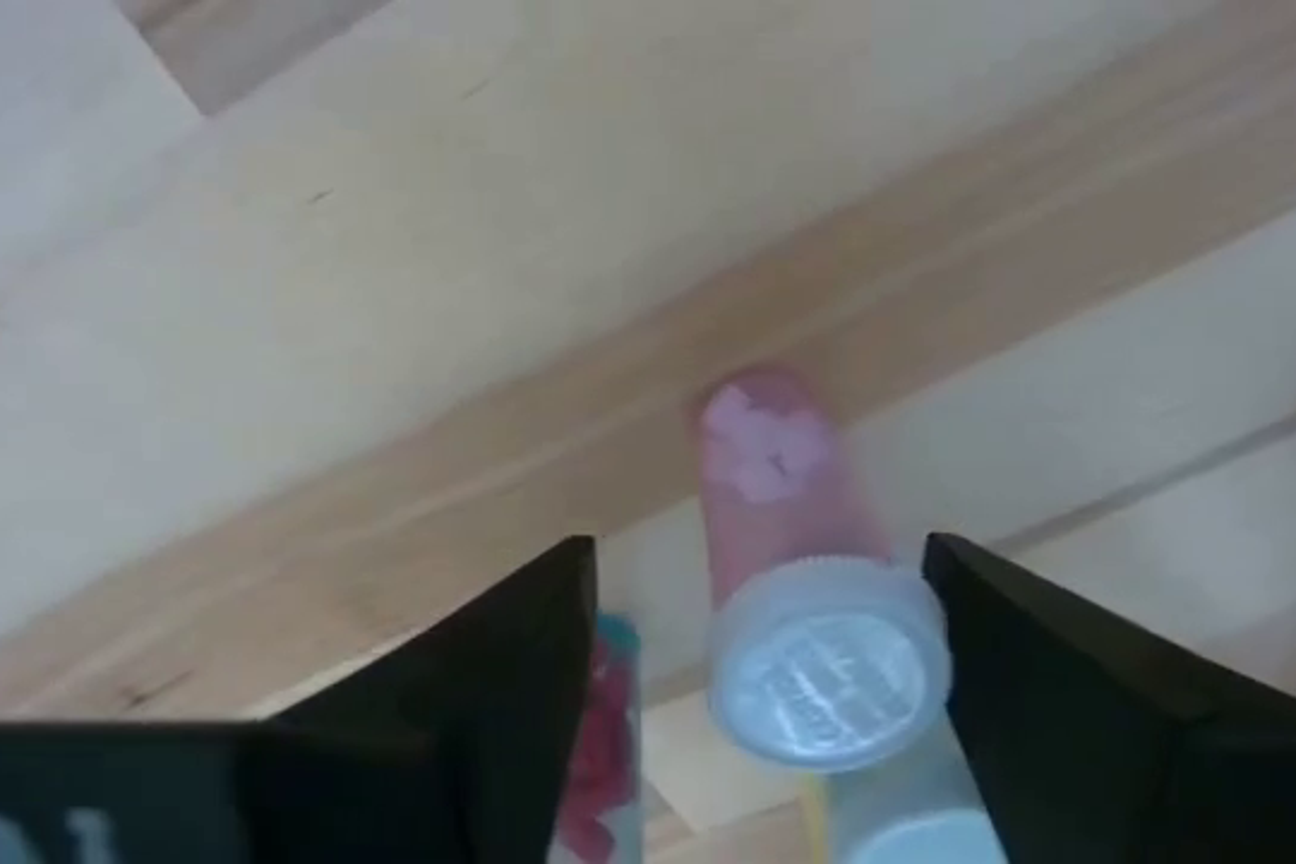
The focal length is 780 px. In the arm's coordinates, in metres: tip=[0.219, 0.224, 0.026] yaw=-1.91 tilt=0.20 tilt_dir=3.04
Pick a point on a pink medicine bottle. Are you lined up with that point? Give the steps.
Pink medicine bottle: at (805, 630)
Where the gripper would land: (757, 569)
Offset right in the picture ≈ 0.000 m
Offset up in the picture ≈ 0.018 m (measured parallel to the ground, though from here the point appears below the landing spot)
Picture right, in the arm's axes = (cos(yaw), sin(yaw)) = (cos(-1.91), sin(-1.91)) = (-0.333, -0.943)
Picture up, in the arm's axes = (-sin(yaw), cos(yaw)) = (0.943, -0.333)
Move = offset right × picture right + offset up × picture up = 0.000 × (-0.333, -0.943) + 0.018 × (0.943, -0.333) = (0.017, -0.006) m
Goal = tip + move = (0.219, 0.224) + (0.017, -0.006) = (0.236, 0.218) m
Distance to move = √(0.017² + (-0.006)²) = 0.018 m
Lined up (within 0.02 m)? 0.018 < 0.02, so yes
